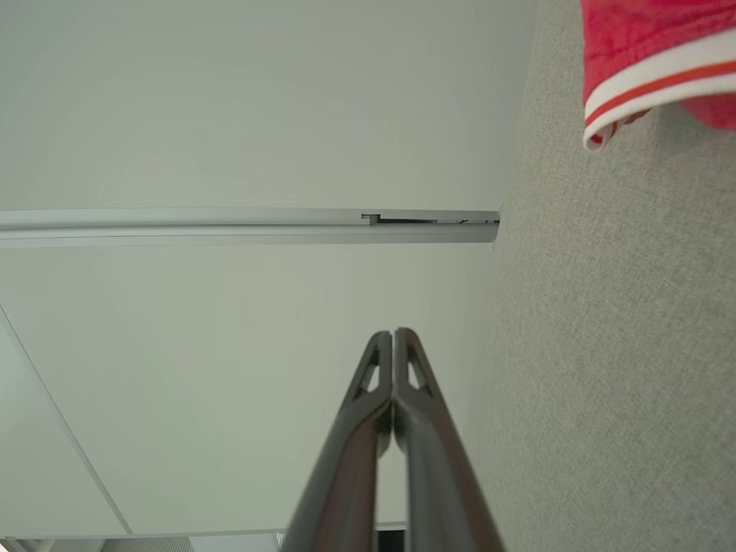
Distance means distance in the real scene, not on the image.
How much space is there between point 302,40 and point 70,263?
1.706 ft

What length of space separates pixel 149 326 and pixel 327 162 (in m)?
0.438

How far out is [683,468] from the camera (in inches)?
6.01

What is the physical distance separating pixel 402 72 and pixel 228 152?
0.949 ft

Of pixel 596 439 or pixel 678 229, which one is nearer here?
pixel 678 229

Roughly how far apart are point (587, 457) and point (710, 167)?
18.3 cm

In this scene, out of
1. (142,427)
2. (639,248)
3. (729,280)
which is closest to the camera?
(729,280)

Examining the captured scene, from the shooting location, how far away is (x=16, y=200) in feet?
1.954

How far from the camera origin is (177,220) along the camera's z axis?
0.624 meters

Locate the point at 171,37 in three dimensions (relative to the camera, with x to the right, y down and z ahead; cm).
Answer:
(-27.1, -32.8, 51.9)

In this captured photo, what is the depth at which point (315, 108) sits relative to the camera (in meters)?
0.568

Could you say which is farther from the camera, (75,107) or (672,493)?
(75,107)

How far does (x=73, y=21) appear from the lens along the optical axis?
505 millimetres

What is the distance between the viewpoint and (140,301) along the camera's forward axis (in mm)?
674

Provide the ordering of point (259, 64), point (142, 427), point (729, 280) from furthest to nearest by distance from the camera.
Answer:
point (142, 427) → point (259, 64) → point (729, 280)

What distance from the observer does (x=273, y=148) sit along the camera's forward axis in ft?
1.930

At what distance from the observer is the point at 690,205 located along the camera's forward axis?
15.4cm

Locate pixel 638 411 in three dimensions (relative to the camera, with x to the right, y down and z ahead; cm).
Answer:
(13.8, 6.9, 18.4)

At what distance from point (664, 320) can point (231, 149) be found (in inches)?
23.00

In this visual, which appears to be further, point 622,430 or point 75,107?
point 75,107

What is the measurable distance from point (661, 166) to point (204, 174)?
0.591m

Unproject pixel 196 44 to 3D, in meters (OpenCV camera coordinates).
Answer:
(-0.238, -0.323, 0.524)

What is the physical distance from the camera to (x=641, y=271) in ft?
0.608
